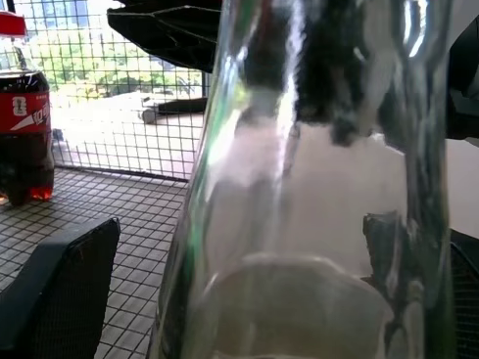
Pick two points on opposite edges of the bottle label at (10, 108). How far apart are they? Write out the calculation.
Real span: about 3.3 cm
Edge pixels: (10, 132), (11, 93)
Span in the image = sqrt((11 - 10)^2 + (132 - 93)^2) = 39 px
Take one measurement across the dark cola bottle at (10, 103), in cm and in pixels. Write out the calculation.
Real span: about 16.4 cm
Edge pixels: (4, 12), (17, 204)
Span in the image = sqrt((17 - 4)^2 + (204 - 12)^2) = 192 px
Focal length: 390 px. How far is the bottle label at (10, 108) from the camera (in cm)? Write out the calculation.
Distance = focal length * real span / span in the image = 390 * 3.3 / 39 = 33.0 cm
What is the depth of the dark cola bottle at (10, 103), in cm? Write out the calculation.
Distance = focal length * real span / span in the image = 390 * 16.4 / 192 = 33.3 cm
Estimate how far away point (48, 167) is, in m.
0.37
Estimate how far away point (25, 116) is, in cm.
32.9
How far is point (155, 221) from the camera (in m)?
0.33
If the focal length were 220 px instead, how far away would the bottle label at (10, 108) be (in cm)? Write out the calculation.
Distance = focal length * real span / span in the image = 220 * 3.3 / 39 = 18.6 cm
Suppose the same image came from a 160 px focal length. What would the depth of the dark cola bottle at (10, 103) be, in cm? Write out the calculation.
Distance = focal length * real span / span in the image = 160 * 16.4 / 192 = 13.7 cm
